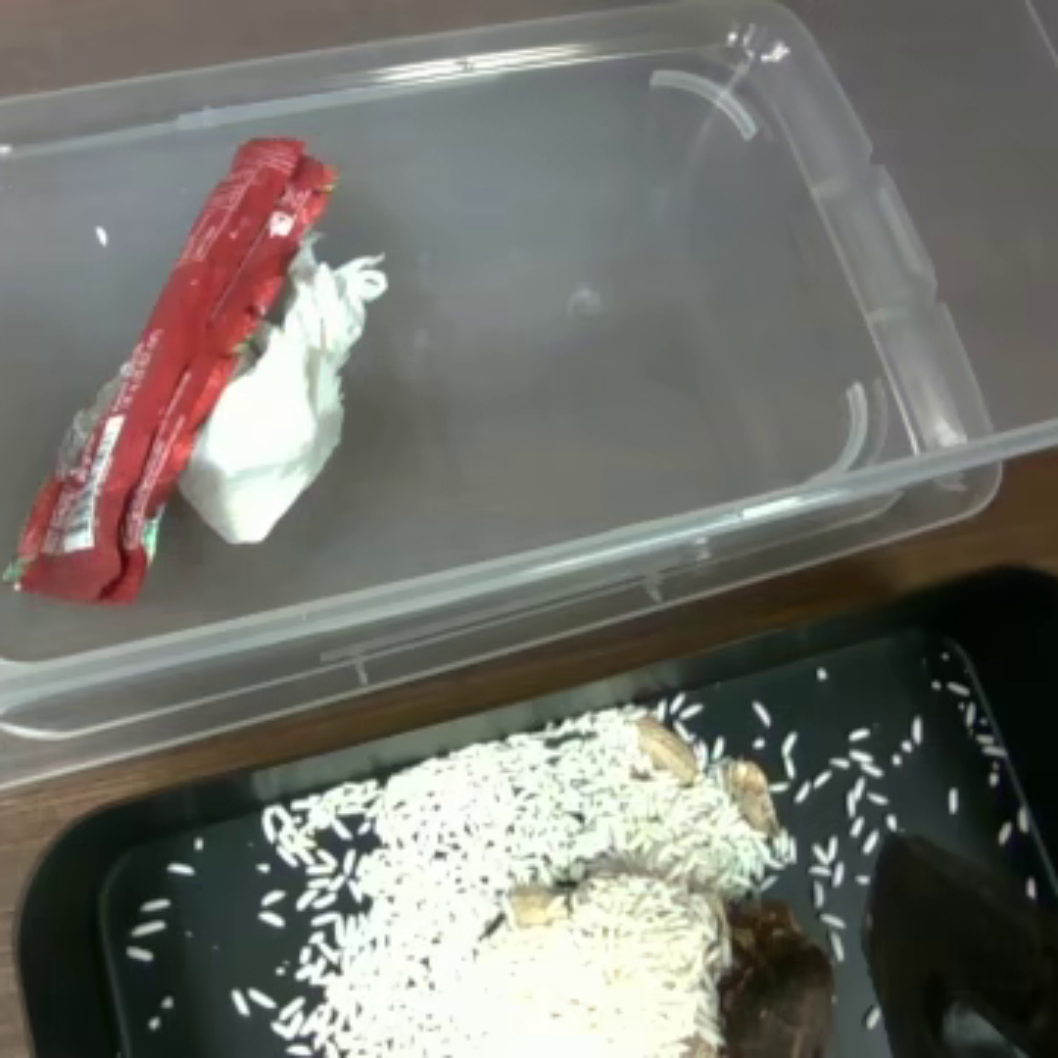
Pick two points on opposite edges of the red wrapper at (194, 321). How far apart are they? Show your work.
Real size ≈ 12.9 cm
Edge pixels: (60, 598), (281, 143)
Apparent size = sqrt((281 - 60)^2 + (598 - 143)^2) = 506 px
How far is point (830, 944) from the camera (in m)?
0.24
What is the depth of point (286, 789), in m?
0.23
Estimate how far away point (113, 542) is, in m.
0.20
